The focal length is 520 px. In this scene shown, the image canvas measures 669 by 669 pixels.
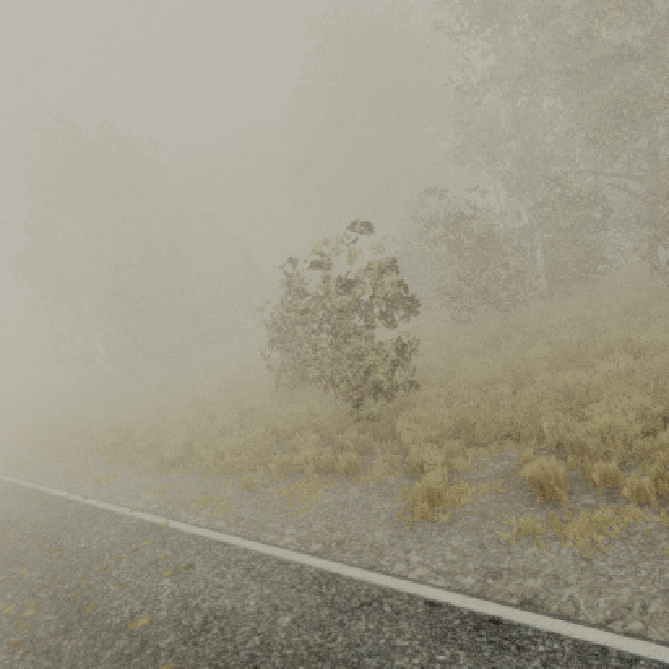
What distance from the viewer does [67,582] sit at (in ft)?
20.7

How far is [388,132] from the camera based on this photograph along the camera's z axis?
28439mm

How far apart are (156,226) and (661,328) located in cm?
2865

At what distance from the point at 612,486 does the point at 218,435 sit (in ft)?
27.9

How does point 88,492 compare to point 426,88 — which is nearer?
point 88,492

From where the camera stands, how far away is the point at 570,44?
16.4 m

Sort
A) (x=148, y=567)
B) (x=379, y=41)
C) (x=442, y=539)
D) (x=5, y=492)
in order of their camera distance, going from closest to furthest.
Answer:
(x=442, y=539) < (x=148, y=567) < (x=5, y=492) < (x=379, y=41)

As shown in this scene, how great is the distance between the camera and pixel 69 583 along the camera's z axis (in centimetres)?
625

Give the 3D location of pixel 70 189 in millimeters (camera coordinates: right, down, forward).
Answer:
(-14034, -7600, 27399)

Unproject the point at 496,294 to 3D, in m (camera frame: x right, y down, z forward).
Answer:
(5.24, -1.23, 17.47)

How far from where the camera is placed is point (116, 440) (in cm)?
1249

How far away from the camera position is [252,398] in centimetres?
1446

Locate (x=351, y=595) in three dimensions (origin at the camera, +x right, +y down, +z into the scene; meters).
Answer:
(0.16, 2.54, 4.89)

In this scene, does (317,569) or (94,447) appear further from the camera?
(94,447)

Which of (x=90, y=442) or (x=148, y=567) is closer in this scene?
(x=148, y=567)

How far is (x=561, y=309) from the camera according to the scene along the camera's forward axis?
1672 cm

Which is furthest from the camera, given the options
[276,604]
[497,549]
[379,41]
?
[379,41]

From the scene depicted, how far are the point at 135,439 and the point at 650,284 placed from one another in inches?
652

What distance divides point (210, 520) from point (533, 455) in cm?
477

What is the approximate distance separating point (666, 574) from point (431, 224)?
13.5 m

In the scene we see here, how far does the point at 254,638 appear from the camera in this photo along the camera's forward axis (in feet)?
14.7
